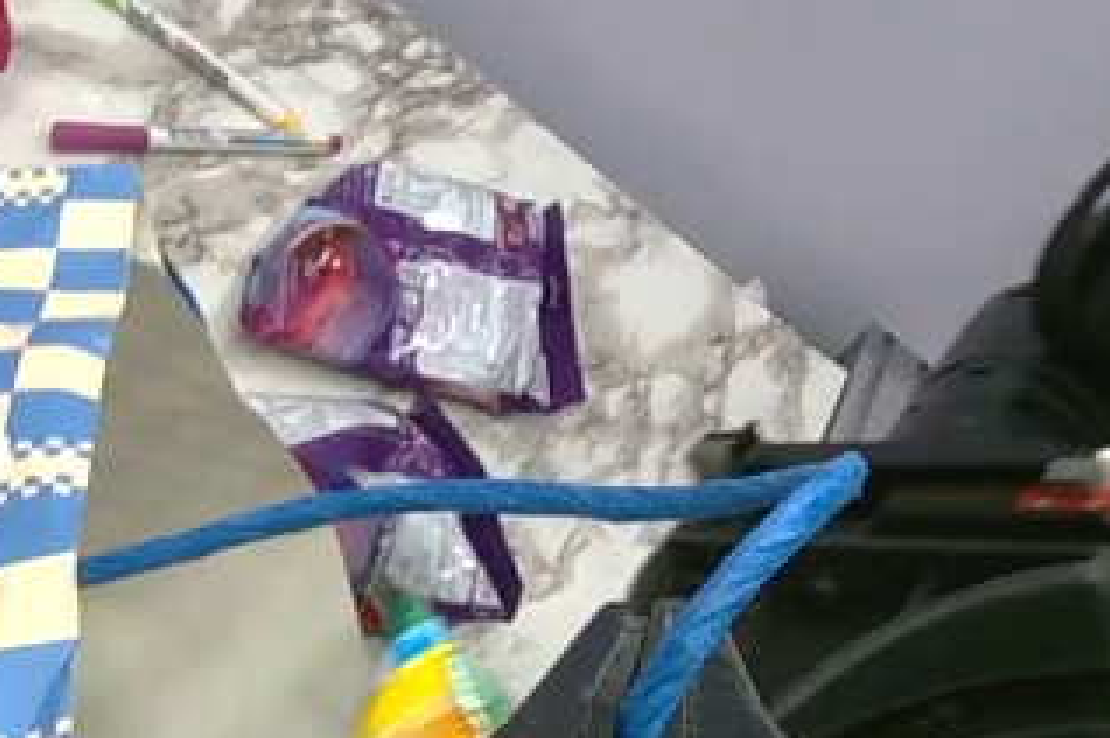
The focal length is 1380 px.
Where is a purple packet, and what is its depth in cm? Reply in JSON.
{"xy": [411, 278], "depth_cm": 62.2}
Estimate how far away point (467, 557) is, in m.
0.529
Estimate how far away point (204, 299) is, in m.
0.591
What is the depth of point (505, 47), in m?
0.822
